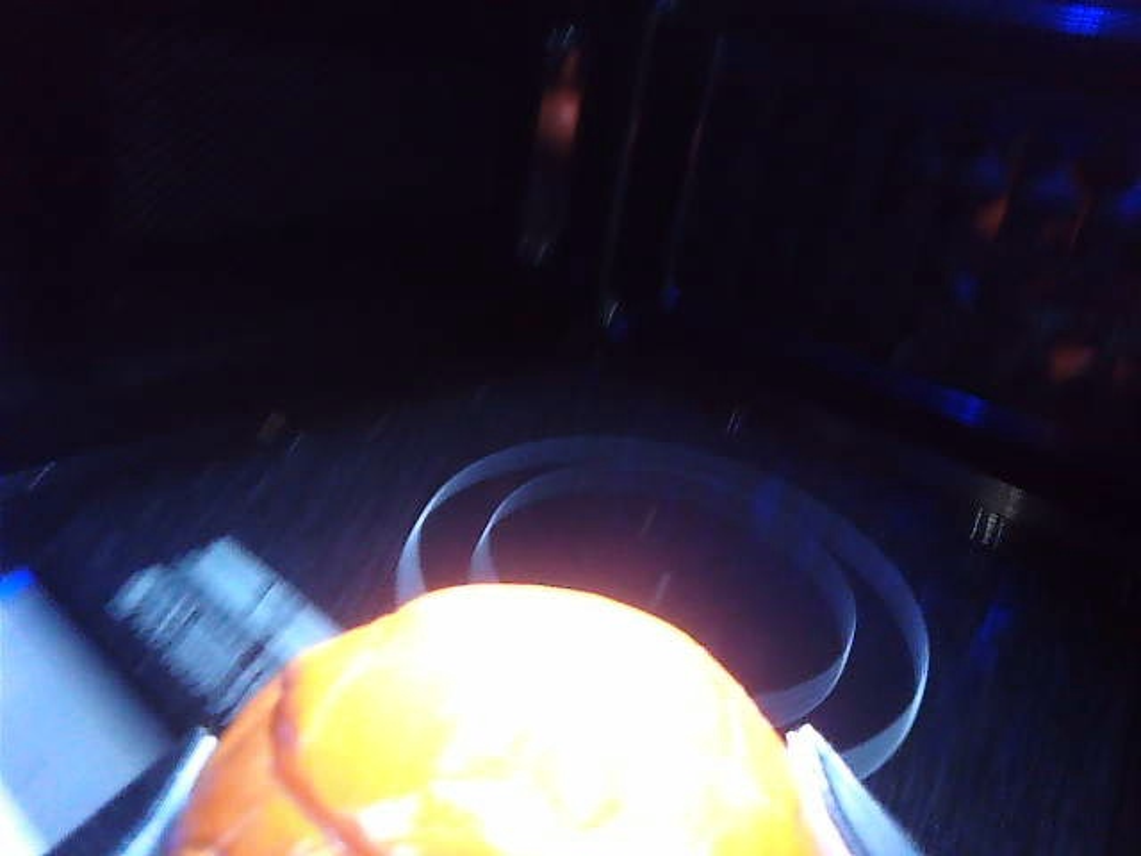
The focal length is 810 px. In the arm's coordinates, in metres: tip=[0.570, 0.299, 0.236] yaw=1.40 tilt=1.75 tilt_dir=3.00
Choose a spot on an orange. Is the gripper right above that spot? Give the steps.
Orange: pixel (517, 732)
Going straight down, the gripper lands at: (504, 740)
Error right in the image ≈ 0.000 m
Error up in the image ≈ -0.018 m
Image right, in the arm's axes = (cos(yaw), sin(yaw)) = (cos(1.40), sin(1.40)) = (0.170, 0.985)
Image up, in the arm's axes = (-sin(yaw), cos(yaw)) = (-0.985, 0.170)
Move = error right * image right + error up * image up = 0.000 * (0.170, 0.985) + (-0.018) * (-0.985, 0.170) = (0.018, -0.003) m
Target = tip + move = (0.570, 0.299) + (0.018, -0.003) = (0.588, 0.296) m
Length of the move = sqrt(0.018^2 + (-0.003)^2) = 0.018 m
Lined up (within 0.02 m)? 0.018 < 0.02, so yes
